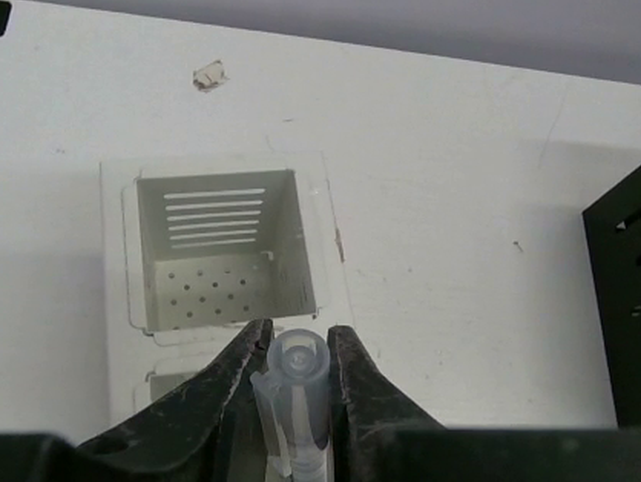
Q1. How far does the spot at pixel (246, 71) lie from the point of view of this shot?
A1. 47.7 cm

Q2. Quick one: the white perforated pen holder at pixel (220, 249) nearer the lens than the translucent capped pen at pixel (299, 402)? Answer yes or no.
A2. no

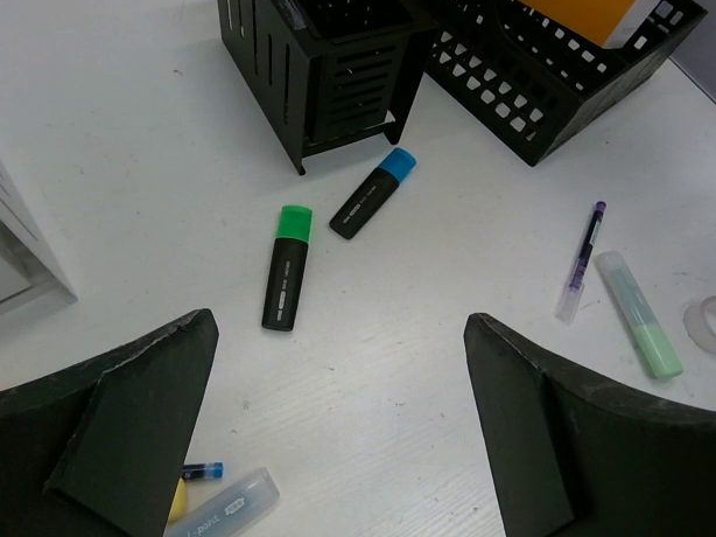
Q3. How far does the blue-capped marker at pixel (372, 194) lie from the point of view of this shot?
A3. 40.2 cm

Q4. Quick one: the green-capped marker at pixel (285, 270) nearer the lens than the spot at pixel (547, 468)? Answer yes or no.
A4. no

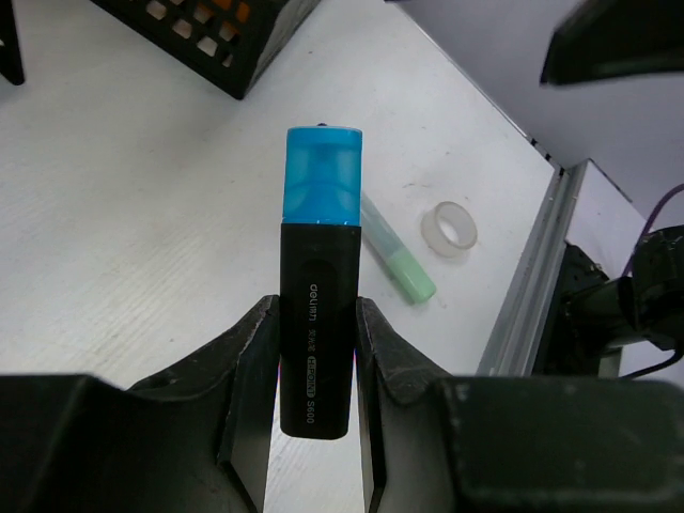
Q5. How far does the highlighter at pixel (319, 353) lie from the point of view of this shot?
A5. 13.7 cm

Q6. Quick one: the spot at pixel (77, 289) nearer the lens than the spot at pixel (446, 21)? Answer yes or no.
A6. yes

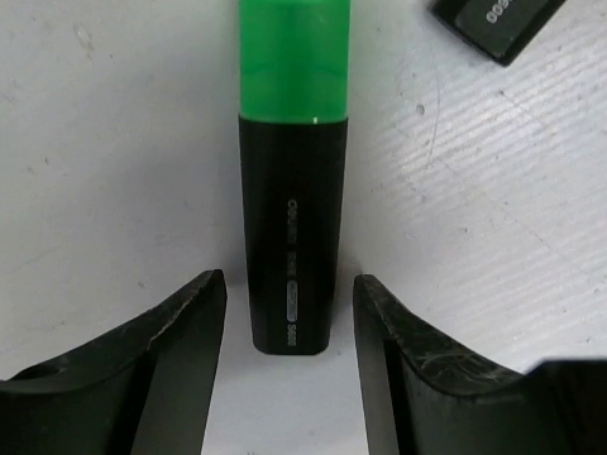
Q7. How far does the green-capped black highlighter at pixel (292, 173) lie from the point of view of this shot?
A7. 12.4 cm

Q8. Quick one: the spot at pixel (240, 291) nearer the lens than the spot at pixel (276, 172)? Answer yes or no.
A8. no

